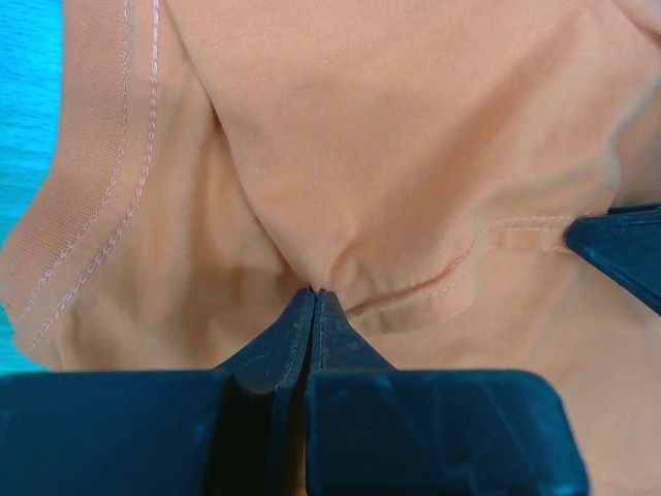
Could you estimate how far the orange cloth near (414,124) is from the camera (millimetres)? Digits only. 141
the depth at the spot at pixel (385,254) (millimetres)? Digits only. 148
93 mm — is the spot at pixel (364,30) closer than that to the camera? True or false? false
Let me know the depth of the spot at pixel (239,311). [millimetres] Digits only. 151
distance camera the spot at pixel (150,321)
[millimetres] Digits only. 134
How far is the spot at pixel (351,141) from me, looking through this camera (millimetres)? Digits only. 139
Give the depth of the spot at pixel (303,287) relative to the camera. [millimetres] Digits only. 142
